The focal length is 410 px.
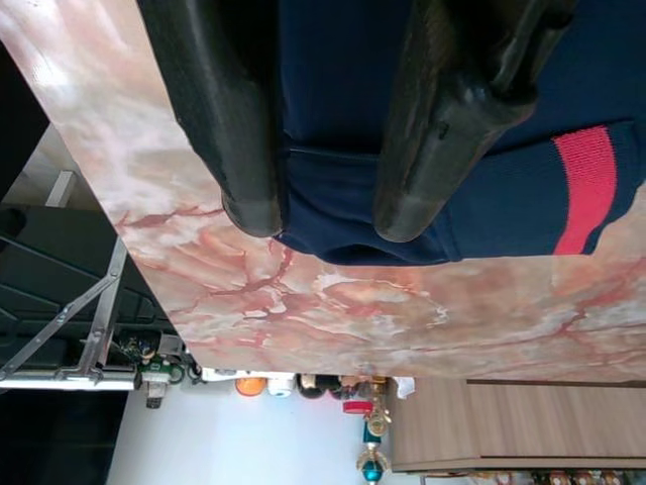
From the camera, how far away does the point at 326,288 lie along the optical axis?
43.4 cm

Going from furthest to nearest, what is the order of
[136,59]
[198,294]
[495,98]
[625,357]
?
[625,357] > [198,294] > [136,59] > [495,98]

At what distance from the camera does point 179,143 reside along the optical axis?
25.1cm

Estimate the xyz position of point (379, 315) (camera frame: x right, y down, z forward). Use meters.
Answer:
(0.067, 0.098, 0.501)

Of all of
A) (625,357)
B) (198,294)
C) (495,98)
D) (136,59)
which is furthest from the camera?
(625,357)

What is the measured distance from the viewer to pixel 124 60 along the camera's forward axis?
201 mm

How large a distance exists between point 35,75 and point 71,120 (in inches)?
1.22

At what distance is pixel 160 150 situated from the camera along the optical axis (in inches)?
10.04

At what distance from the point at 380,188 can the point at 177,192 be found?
0.738 feet

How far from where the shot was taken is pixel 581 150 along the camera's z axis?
0.200 meters

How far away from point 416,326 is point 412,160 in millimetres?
496

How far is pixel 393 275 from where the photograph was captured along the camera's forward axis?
0.411 m

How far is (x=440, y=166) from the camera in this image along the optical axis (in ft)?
0.219

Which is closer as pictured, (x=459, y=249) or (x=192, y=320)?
(x=459, y=249)

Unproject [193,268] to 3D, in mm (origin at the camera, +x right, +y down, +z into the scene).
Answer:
(-124, 31, 388)

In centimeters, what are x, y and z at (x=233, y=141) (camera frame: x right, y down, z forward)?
(-1.4, -1.4, 6.1)

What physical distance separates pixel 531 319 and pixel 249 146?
1.804 ft

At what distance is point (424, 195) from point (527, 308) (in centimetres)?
47.5

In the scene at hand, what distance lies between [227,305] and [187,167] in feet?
0.783

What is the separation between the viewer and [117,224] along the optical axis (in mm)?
318

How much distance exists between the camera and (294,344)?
590 mm

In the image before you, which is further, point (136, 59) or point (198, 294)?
point (198, 294)

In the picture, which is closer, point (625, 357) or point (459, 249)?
point (459, 249)
